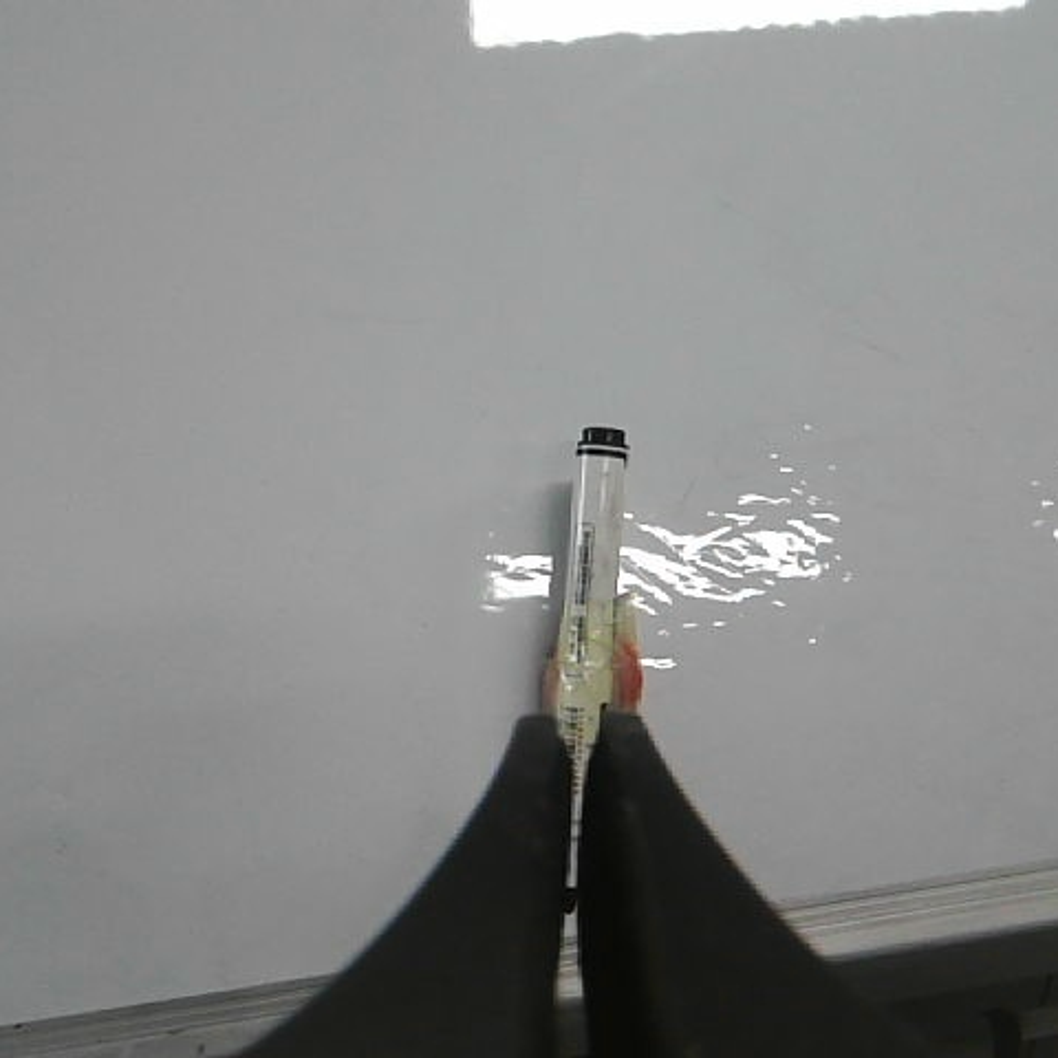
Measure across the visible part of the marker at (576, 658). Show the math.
Actual size: about 1.6 cm
Edges: (556, 657), (611, 661)
Apparent size = sqrt((611 - 556)^2 + (661 - 657)^2) = 55 px
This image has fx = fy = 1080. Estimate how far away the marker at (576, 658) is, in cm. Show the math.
Distance from the camera = focal length * actual size / apparent size = 1080 * 1.6 / 55 = 31.4 cm
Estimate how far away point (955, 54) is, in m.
0.37
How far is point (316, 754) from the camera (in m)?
0.32
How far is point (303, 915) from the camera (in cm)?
31.4
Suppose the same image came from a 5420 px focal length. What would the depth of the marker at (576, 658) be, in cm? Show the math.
Distance from the camera = focal length * actual size / apparent size = 5420 * 1.6 / 55 = 157.7 cm
